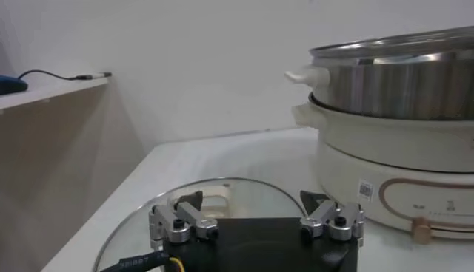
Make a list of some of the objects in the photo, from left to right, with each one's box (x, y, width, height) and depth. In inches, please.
- dark blue object: [0, 75, 28, 20]; 17.9 in
- glass pot lid: [93, 178, 211, 93]; 12.4 in
- stainless steel steamer pot: [286, 27, 188, 93]; 8.6 in
- white electric cooker: [286, 27, 188, 216]; 9.8 in
- glass pot lid: [310, 27, 164, 31]; 7.9 in

